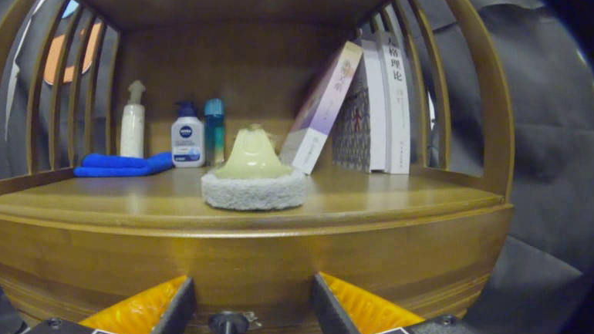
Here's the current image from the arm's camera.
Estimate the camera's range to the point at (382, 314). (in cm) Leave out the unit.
9.0
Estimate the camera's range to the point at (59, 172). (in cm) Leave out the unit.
23.6
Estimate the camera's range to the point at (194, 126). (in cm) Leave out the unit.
41.7
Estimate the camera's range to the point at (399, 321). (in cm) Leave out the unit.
8.1
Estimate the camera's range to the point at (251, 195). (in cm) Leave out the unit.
15.0
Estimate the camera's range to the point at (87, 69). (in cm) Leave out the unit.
28.3
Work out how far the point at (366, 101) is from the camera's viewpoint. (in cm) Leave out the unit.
36.3
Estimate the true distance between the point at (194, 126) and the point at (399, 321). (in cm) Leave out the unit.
43.9
